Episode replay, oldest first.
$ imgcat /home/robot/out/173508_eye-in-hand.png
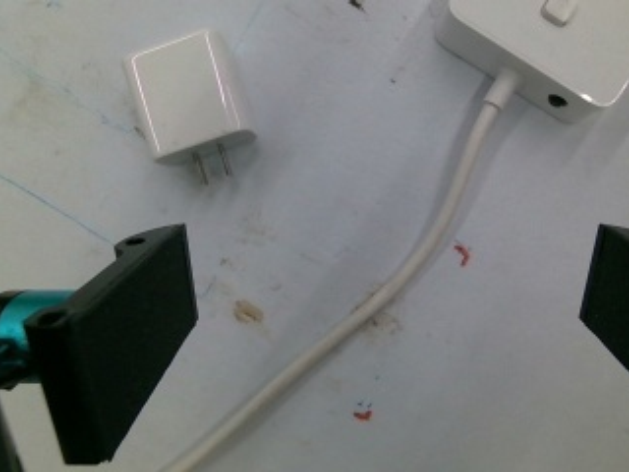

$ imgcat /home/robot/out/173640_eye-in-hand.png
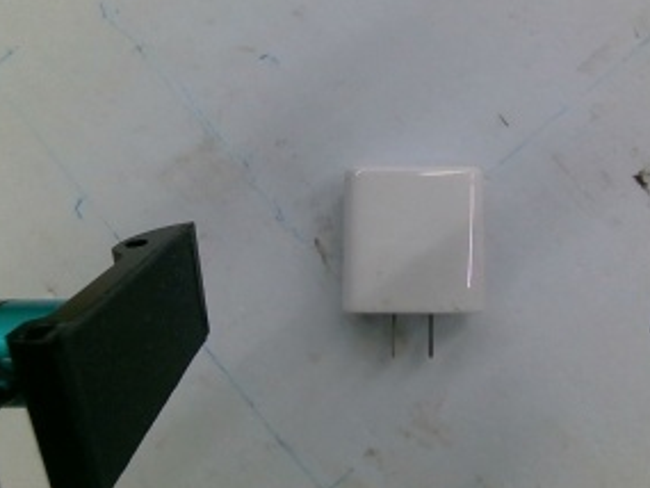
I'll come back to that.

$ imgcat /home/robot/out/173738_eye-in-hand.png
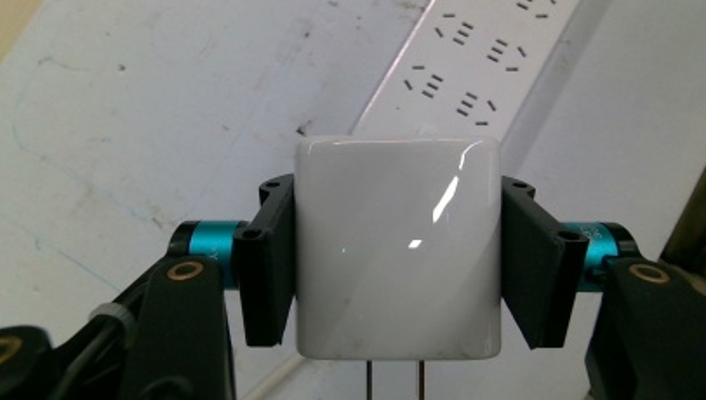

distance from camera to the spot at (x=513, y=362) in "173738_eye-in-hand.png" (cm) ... 25
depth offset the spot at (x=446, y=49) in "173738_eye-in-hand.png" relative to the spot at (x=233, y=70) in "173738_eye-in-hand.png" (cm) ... -4
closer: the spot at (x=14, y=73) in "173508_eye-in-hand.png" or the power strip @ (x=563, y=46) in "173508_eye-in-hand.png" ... power strip @ (x=563, y=46) in "173508_eye-in-hand.png"
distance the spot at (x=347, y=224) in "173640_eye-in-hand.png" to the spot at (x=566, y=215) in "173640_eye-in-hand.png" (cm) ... 8
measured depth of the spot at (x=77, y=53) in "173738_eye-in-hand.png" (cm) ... 30
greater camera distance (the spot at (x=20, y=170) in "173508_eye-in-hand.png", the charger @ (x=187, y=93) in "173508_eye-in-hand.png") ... spot at (x=20, y=170) in "173508_eye-in-hand.png"
